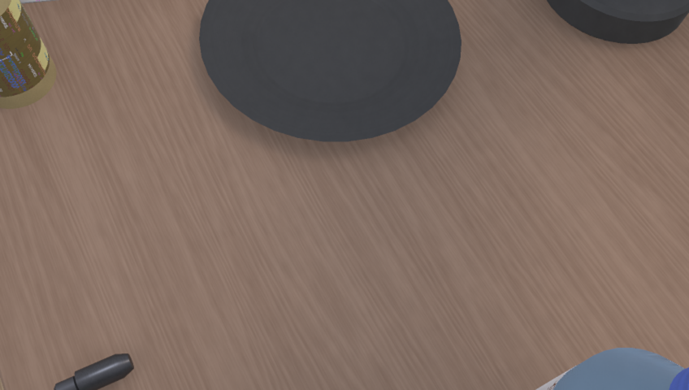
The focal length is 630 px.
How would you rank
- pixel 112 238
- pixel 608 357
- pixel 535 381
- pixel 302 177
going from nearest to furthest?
pixel 608 357
pixel 535 381
pixel 112 238
pixel 302 177

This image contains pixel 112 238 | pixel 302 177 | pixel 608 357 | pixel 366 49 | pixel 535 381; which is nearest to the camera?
pixel 608 357

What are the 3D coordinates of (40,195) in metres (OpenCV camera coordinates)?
(-0.217, 0.000, 0.449)

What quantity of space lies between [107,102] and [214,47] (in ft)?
0.307

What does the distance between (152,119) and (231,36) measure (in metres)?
0.094

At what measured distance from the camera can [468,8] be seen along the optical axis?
555 millimetres

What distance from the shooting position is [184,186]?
45.8 cm

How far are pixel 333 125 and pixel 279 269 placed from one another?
117 millimetres

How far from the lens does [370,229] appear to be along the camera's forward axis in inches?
17.72

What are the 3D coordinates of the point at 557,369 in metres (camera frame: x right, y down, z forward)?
(0.139, 0.114, 0.411)

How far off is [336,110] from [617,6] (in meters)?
0.250

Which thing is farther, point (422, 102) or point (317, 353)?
point (422, 102)

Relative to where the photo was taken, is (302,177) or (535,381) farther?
(302,177)

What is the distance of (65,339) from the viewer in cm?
40.3

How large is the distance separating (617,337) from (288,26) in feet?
1.142

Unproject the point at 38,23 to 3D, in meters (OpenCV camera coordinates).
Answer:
(-0.254, -0.142, 0.522)

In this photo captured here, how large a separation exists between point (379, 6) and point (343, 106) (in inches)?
4.41

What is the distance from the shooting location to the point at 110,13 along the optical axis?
1.742 feet

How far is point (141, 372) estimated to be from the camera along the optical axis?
0.396 meters

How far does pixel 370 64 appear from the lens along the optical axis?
1.690 ft

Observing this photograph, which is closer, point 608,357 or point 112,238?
point 608,357

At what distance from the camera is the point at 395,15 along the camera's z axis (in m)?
0.540

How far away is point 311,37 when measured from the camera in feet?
1.722
